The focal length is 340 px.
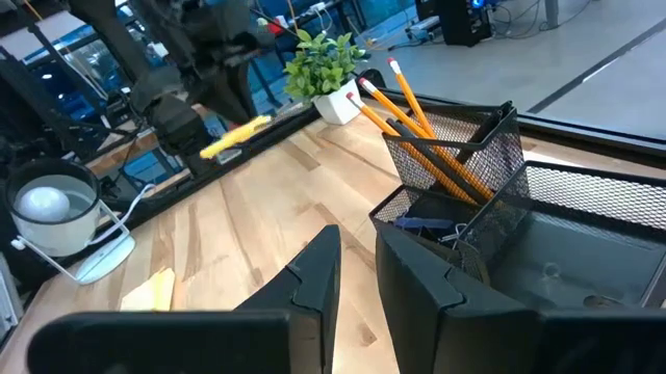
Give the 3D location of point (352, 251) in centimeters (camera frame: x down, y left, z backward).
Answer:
(7.1, -2.2, -35.4)

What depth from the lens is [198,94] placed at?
37.4 centimetres

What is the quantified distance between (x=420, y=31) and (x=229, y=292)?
408.5cm

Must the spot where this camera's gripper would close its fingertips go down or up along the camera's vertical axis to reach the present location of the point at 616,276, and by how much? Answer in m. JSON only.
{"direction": "down", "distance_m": 0.044}

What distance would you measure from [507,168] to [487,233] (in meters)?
0.057

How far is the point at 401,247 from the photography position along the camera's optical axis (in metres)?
0.087

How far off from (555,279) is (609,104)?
1.943 meters

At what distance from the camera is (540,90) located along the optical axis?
203.2 centimetres

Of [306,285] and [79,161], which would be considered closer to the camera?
[306,285]

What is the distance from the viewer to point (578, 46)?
7.520ft

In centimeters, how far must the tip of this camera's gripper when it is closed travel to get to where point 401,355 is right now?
3.6

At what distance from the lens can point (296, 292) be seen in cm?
6.4

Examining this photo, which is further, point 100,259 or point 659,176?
point 100,259

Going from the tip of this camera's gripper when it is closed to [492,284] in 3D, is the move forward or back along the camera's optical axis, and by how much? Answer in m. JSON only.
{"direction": "forward", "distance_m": 0.149}

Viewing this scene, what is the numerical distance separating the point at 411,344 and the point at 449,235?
0.236 m

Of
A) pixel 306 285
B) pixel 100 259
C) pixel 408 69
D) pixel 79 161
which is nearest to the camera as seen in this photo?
pixel 306 285

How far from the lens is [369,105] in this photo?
672 millimetres

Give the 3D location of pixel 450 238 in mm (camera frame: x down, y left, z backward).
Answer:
(47, -102, -291)

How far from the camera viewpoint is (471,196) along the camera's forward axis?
29.4 cm

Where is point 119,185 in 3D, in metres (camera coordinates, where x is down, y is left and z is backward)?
(0.010, 0.971, -1.543)

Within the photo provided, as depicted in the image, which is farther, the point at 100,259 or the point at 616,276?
the point at 100,259

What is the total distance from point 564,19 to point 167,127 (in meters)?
3.289

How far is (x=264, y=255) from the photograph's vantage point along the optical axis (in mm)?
412

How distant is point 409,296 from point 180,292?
1.363 ft

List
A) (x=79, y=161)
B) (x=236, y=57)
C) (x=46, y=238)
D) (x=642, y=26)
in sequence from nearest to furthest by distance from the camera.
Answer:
(x=236, y=57) → (x=46, y=238) → (x=79, y=161) → (x=642, y=26)

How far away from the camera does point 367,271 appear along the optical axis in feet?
1.057

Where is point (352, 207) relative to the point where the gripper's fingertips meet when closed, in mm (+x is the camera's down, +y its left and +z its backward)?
(11, -16, -310)
